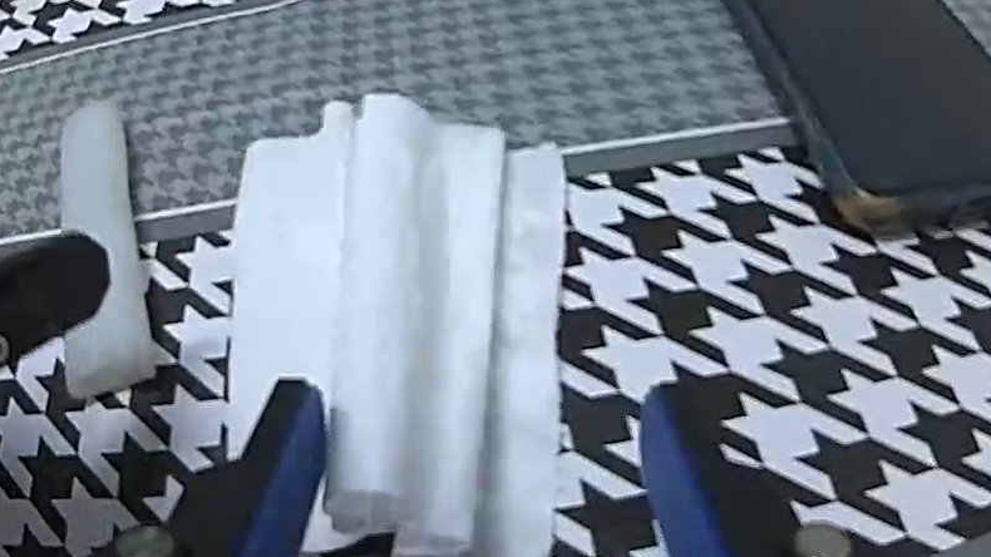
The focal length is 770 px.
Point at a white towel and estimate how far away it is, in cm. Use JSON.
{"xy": [399, 254], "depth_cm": 15.7}
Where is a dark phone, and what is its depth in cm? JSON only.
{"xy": [915, 129], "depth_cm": 18.1}
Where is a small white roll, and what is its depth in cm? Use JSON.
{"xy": [105, 350], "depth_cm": 16.3}
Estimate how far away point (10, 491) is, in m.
0.146
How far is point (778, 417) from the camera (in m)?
0.146
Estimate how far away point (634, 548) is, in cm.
13.0
